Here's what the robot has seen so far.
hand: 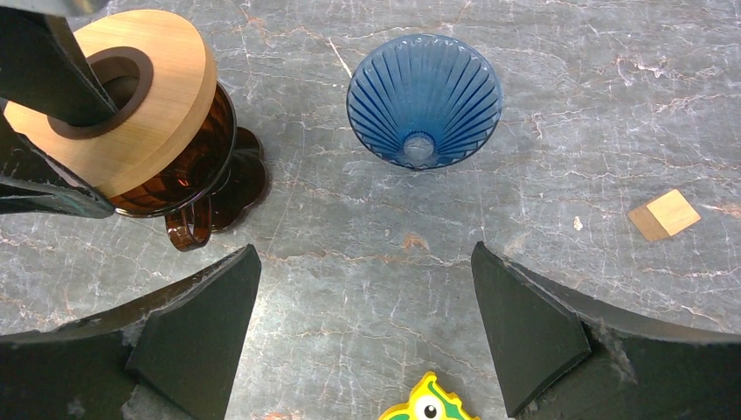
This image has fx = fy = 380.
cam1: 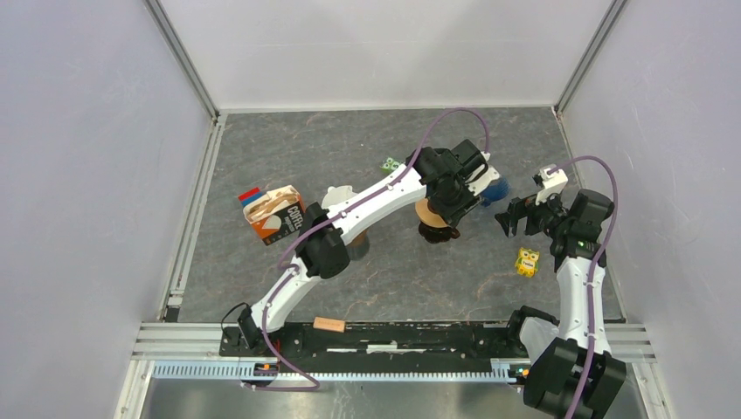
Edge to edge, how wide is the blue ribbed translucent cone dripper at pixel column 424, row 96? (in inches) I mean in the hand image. 3.7 inches
